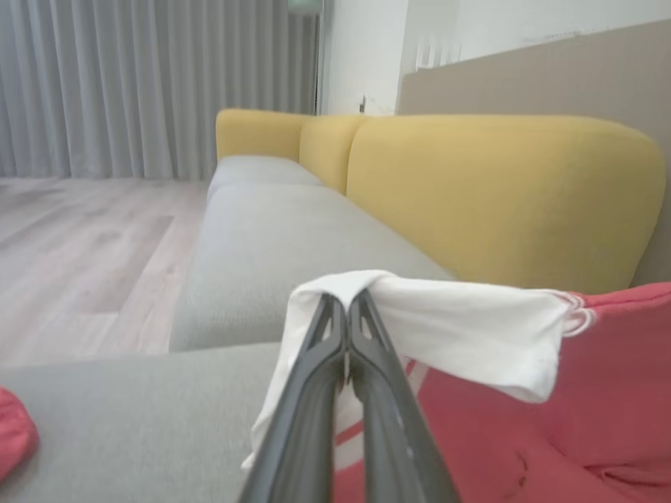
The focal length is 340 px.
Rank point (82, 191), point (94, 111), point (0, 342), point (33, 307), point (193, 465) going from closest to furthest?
point (193, 465), point (0, 342), point (33, 307), point (82, 191), point (94, 111)

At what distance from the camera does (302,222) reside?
91.9 cm

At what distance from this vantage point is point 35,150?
3.05 meters

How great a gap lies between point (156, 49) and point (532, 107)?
330.6 centimetres

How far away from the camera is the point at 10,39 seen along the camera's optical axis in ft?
9.09

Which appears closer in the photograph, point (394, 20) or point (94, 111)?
point (394, 20)

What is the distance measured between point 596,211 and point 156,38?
367.9cm

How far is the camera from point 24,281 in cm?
126.8

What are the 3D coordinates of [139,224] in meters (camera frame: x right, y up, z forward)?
(-1.152, 0.157, 2.026)

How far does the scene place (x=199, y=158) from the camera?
3.49m

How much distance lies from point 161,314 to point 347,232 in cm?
72.4

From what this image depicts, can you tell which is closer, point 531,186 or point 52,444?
point 52,444

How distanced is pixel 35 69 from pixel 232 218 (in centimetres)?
331.6

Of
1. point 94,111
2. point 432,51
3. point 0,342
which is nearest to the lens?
point 0,342

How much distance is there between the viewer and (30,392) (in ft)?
1.03

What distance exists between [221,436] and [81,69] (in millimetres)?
3823

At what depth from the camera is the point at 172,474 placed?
0.786ft

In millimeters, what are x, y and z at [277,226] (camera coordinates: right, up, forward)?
(-147, 65, 883)

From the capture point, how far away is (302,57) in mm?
3454

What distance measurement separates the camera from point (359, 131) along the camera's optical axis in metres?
1.52

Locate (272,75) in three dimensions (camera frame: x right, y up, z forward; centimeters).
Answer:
(-61.4, 173.5, 342.7)

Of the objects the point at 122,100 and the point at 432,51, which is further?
the point at 122,100

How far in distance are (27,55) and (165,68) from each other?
1.08 metres
